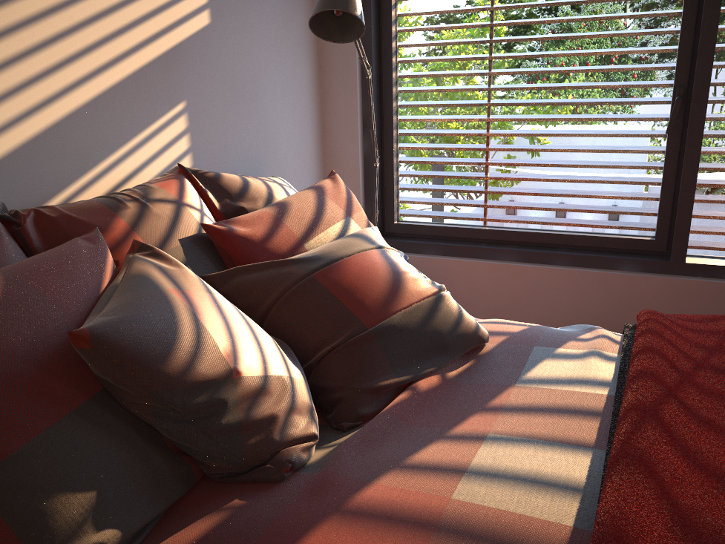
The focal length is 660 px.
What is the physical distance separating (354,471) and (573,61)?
2369 millimetres

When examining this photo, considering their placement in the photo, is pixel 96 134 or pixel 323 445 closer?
pixel 323 445

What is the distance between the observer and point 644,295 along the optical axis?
2.96 m

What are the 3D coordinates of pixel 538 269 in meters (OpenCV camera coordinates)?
(0.83, -0.01, 3.12)

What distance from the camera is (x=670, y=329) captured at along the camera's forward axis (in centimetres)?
184

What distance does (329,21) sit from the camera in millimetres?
2372

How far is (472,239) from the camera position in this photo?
3.38 meters

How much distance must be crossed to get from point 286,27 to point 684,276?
207 cm

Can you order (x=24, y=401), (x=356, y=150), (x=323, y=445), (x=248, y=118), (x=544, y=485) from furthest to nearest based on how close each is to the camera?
(x=356, y=150) → (x=248, y=118) → (x=323, y=445) → (x=544, y=485) → (x=24, y=401)

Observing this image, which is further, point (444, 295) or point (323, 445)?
point (444, 295)

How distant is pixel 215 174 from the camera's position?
2.23 metres

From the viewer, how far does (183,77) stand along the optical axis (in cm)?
238

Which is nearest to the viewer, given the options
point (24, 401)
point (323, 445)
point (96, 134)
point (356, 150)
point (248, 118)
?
point (24, 401)

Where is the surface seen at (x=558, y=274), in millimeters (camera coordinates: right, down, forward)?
(918, 11, 3091)

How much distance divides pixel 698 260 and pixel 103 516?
2.69 metres

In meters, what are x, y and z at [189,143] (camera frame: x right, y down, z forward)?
(-0.64, -0.47, 2.44)

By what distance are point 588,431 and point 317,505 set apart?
2.02 feet

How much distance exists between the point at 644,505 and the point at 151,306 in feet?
3.16

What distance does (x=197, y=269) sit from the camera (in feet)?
6.00

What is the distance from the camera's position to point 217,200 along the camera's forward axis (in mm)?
2182

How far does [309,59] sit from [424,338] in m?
1.93

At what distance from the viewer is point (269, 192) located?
2.35 m

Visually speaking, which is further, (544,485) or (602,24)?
(602,24)
